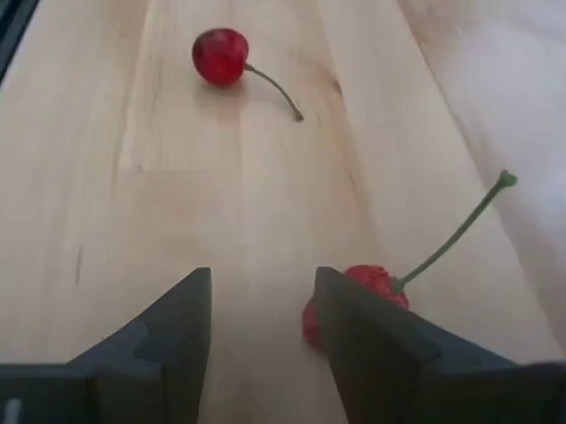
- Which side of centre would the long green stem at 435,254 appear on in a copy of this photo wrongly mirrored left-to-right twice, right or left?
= right
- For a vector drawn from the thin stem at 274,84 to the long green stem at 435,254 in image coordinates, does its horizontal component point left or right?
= right
